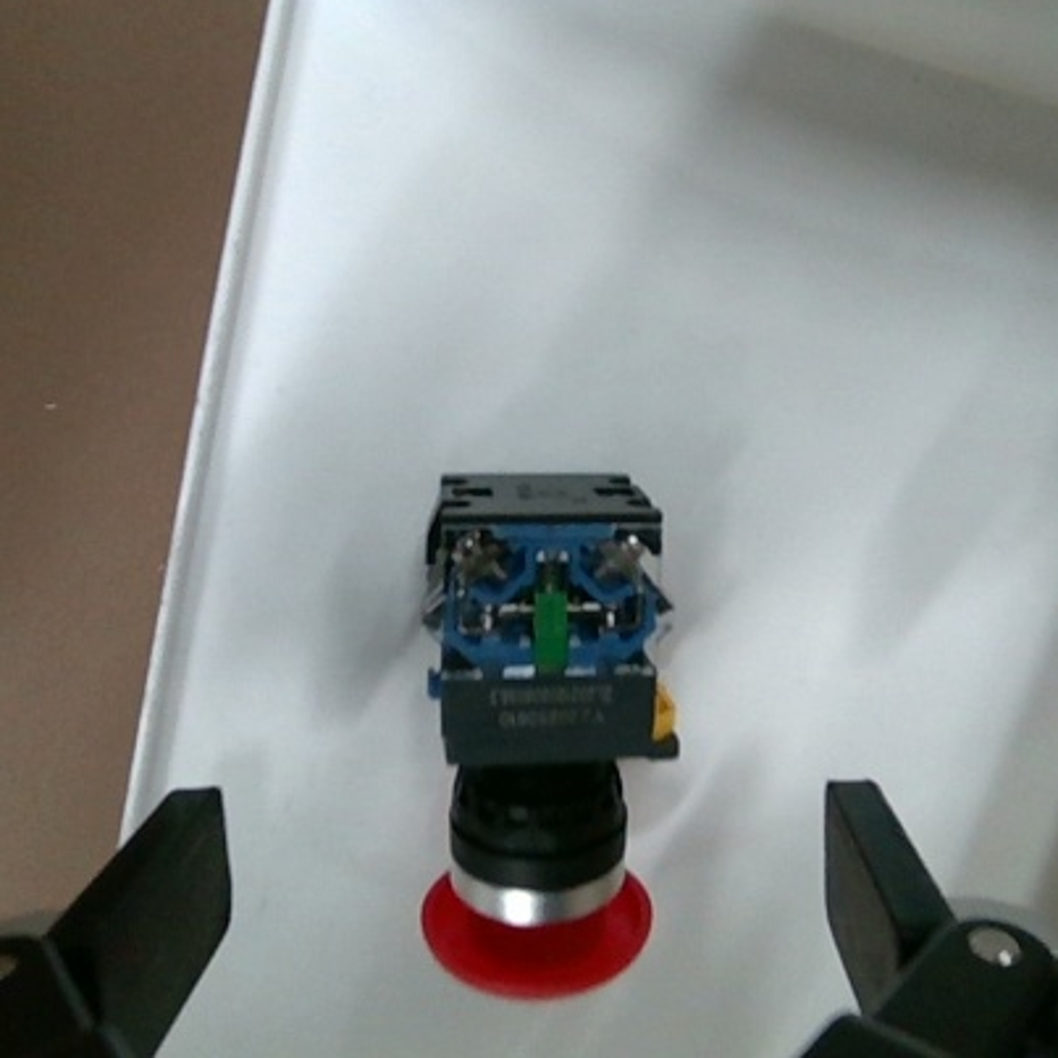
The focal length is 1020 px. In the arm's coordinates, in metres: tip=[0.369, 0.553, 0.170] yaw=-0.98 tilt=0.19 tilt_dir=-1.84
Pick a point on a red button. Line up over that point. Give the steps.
Red button: pixel (536, 849)
Going straight down, the gripper lands at: (527, 801)
Gap right in the picture ≈ 0.001 m
Gap up in the picture ≈ -0.007 m
Picture right, in the arm's axes = (cos(yaw), sin(yaw)) = (cos(-0.98), sin(-0.98)) = (0.557, -0.830)
Picture up, in the arm's axes = (-sin(yaw), cos(yaw)) = (0.830, 0.557)
Move = gap right × picture right + gap up × picture up = 0.001 × (0.557, -0.830) + (-0.007) × (0.830, 0.557) = (-0.005, -0.005) m
New position = tip + move = (0.369, 0.553) + (-0.005, -0.005) = (0.364, 0.548) m
Distance to move = √((-0.005)² + (-0.005)²) = 0.007 m
Lined up to begin with (within 0.02 m)? 0.007 < 0.02, so yes
